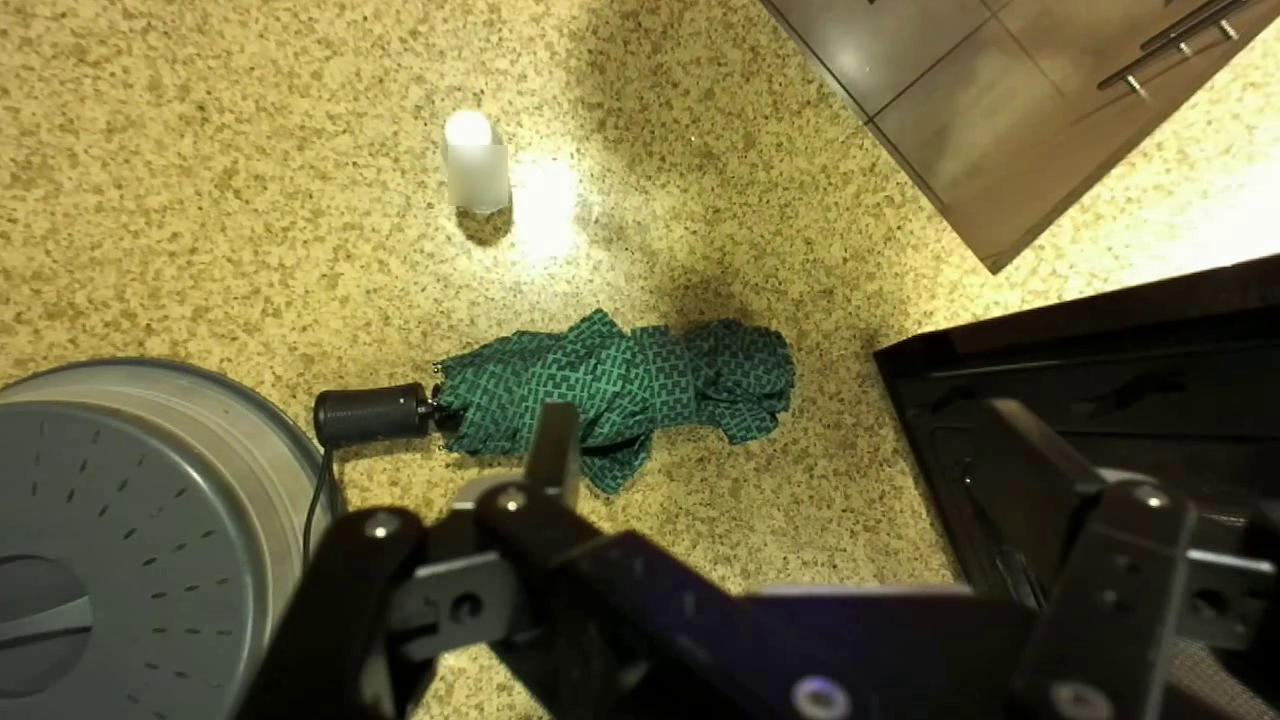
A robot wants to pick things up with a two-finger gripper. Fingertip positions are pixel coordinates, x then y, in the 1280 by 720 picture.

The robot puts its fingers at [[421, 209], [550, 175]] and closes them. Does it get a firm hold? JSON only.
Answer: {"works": false, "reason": "slips"}

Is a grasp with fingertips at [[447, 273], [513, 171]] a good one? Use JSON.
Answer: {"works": false, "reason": "slips"}

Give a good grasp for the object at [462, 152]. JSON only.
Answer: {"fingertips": [[428, 172], [520, 146]]}

